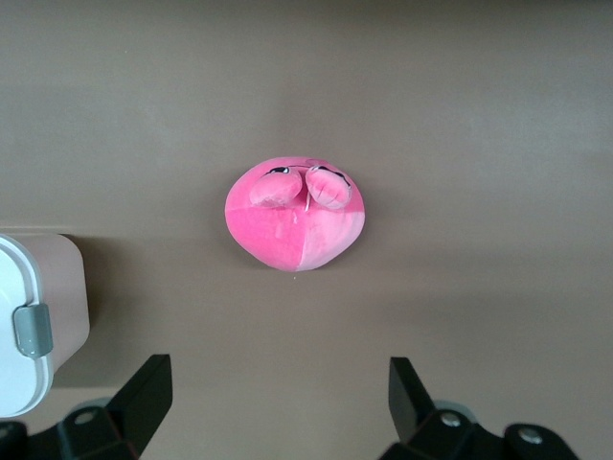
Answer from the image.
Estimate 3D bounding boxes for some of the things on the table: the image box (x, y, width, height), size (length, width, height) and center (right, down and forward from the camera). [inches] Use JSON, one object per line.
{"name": "pink plush toy", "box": [225, 157, 140, 114], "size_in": [6.2, 5.9, 7.3], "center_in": [-0.6, -0.9, 19.1]}

